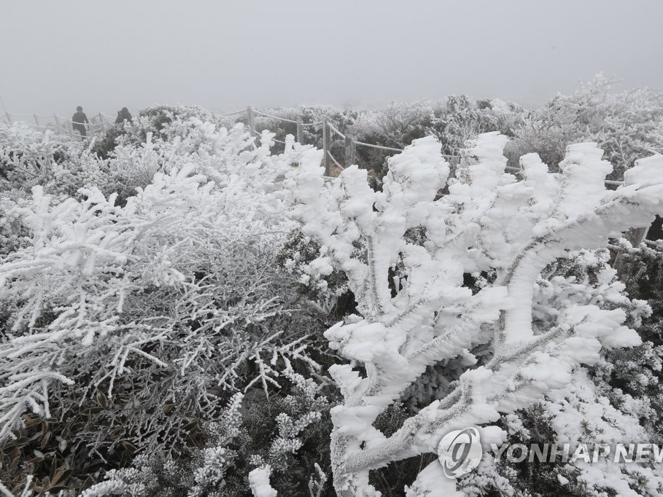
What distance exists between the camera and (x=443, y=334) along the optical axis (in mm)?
1269

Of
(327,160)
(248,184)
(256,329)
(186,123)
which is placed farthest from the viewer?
(327,160)

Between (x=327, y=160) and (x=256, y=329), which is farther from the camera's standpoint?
(x=327, y=160)

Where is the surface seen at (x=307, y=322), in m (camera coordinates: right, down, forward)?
(-0.15, 0.47, 2.48)

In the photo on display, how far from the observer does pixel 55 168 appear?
439 cm

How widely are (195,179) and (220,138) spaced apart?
191cm

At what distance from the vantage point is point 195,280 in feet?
8.87

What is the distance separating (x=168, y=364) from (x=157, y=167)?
10.9ft

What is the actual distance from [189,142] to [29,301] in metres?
3.57

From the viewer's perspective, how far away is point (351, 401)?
1378mm

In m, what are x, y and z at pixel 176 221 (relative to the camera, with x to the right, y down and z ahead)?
(-0.99, -0.17, 2.50)

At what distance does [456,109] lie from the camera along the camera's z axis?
9.26 metres

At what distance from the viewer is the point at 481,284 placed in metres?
2.36

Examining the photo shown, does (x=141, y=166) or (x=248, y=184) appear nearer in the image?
(x=248, y=184)

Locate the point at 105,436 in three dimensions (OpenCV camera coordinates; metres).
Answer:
(-1.17, 0.97, 2.02)

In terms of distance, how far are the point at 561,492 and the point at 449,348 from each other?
2.93ft

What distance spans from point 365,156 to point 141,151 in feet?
15.6

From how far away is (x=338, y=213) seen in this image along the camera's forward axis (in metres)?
1.46

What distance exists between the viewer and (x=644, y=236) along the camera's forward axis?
381 cm

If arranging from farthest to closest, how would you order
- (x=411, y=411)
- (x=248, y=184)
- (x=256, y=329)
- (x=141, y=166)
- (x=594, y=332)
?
(x=141, y=166) > (x=248, y=184) > (x=256, y=329) > (x=411, y=411) > (x=594, y=332)

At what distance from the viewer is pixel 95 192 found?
228cm

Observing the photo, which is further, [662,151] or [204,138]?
[662,151]

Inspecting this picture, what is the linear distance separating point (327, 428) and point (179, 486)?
0.68 m
